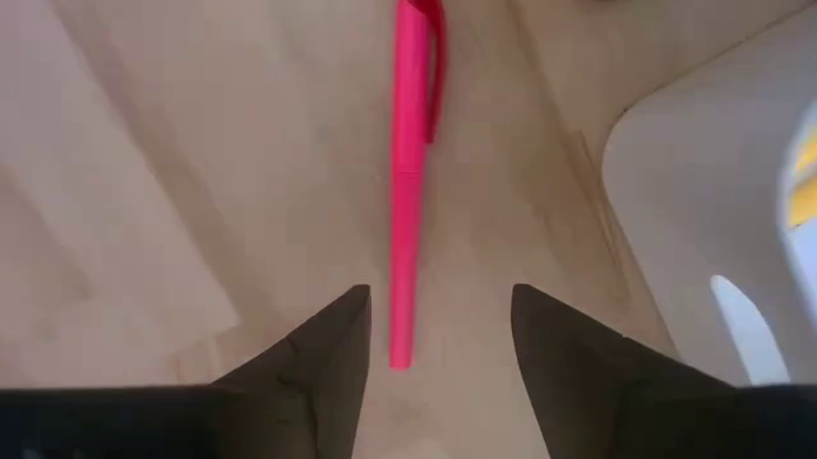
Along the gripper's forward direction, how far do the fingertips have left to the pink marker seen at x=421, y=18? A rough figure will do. about 0.05 m
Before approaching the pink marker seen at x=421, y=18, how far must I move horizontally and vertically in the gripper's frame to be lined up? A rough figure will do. left 0.01 m and up 0.07 m
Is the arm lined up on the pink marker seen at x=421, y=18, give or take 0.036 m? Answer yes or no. no
